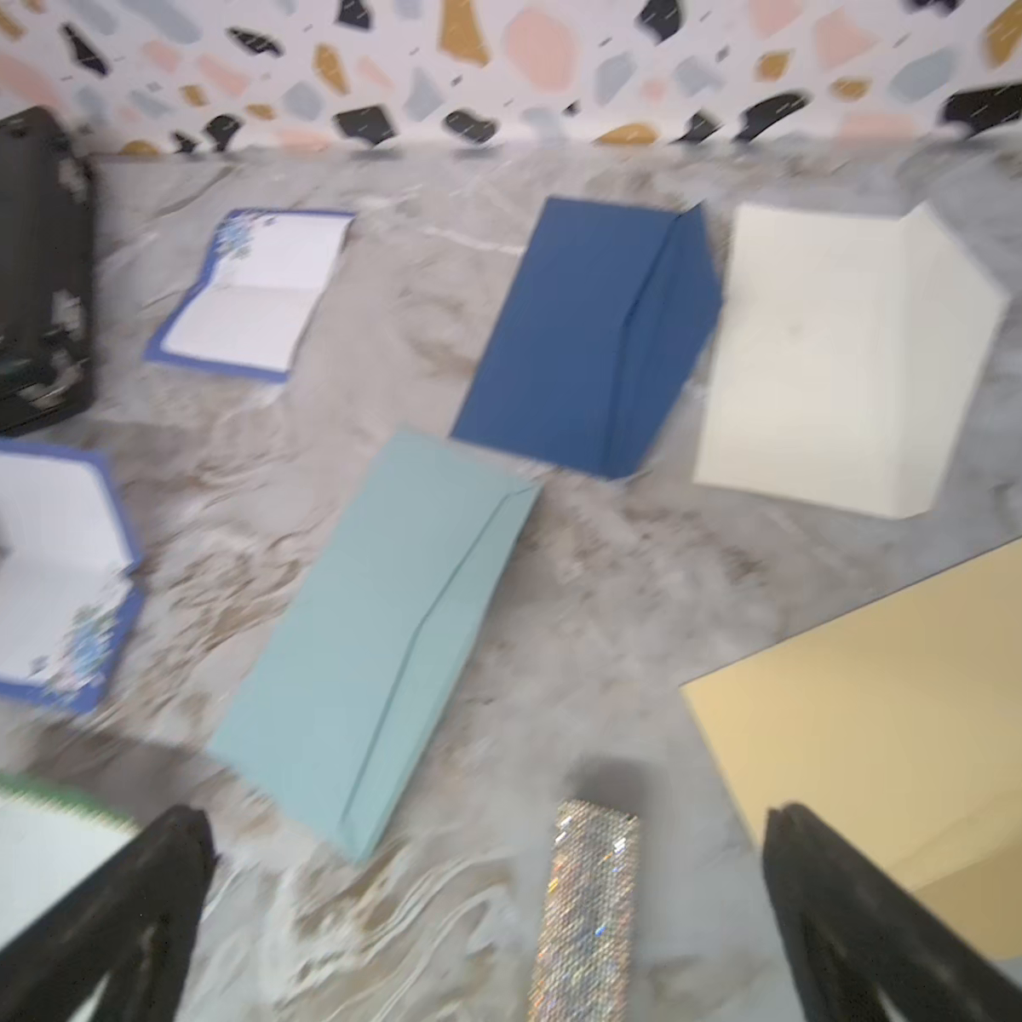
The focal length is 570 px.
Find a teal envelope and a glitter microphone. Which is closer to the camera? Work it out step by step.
Teal envelope: at (386, 638), depth ≈ 34.0 cm
Glitter microphone: at (584, 910), depth ≈ 24.3 cm
Compare the depths: 24.3 < 34.0
Closer to the camera: glitter microphone
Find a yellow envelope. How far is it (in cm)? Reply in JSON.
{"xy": [969, 736], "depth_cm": 27.4}
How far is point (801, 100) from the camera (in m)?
0.45
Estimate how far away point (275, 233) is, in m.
0.49
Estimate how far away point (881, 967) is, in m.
0.07
